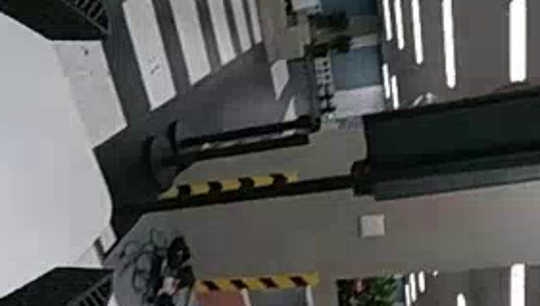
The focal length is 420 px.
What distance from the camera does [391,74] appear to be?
40.753 ft

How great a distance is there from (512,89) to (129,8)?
1.951 metres

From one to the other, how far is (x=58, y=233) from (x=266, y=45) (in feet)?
19.873

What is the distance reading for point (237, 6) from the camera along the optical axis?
4.848 m

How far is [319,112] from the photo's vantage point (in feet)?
44.905

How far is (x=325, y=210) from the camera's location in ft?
7.678

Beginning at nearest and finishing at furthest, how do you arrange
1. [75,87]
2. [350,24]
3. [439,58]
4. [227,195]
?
[227,195], [75,87], [439,58], [350,24]

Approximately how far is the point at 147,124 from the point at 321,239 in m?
1.190

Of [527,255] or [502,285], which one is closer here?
[527,255]

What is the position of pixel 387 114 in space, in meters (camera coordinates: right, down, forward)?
(0.418, -0.138, 1.494)

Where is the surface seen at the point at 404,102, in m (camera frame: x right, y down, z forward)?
(3.417, -1.275, 10.625)

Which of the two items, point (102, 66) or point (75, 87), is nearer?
point (75, 87)

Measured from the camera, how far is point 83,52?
6.130 feet

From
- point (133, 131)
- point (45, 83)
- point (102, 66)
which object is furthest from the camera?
point (133, 131)

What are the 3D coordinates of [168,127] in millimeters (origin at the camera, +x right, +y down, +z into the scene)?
(-642, -158, 2625)

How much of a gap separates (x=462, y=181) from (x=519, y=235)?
101.7 centimetres

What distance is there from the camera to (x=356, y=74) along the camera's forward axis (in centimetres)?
1388.8

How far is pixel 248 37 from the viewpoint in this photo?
5265mm

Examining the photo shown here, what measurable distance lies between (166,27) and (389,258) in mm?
2030

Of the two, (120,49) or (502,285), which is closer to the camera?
(120,49)

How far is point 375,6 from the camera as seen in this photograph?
13.212 metres

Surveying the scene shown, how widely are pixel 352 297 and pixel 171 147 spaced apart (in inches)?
346.75

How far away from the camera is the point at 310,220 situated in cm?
236.6
